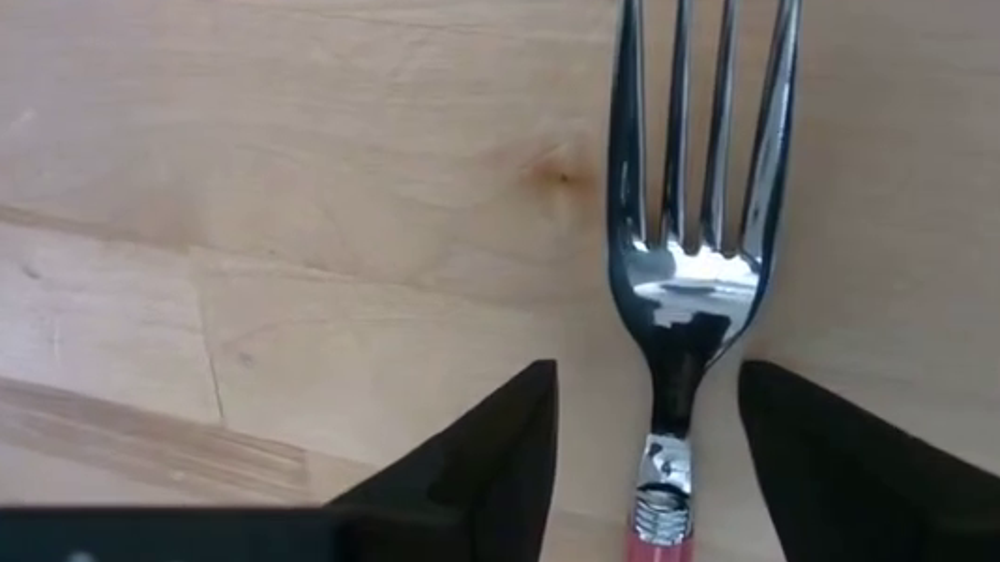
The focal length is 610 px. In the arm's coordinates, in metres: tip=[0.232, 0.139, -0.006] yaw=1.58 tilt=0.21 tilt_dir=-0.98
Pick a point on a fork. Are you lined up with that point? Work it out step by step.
Fork: at (688, 278)
Where the gripper would land: (650, 382)
Offset right in the image ~ 0.005 m
Offset up in the image ~ 0.024 m
Image right, in the arm's axes = (cos(yaw), sin(yaw)) = (cos(1.58), sin(1.58)) = (-0.009, 1.000)
Image up, in the arm's axes = (-sin(yaw), cos(yaw)) = (-1.000, -0.009)
Move = offset right * image right + offset up * image up = 0.005 * (-0.009, 1.000) + 0.024 * (-1.000, -0.009) = (-0.024, 0.005) m
Goal = tip + move = (0.232, 0.139) + (-0.024, 0.005) = (0.208, 0.144) m
Distance to move = sqrt((-0.024)**2 + 0.005**2) = 0.025 m
Lined up (within 0.02 m)? 0.025 >= 0.02, so no
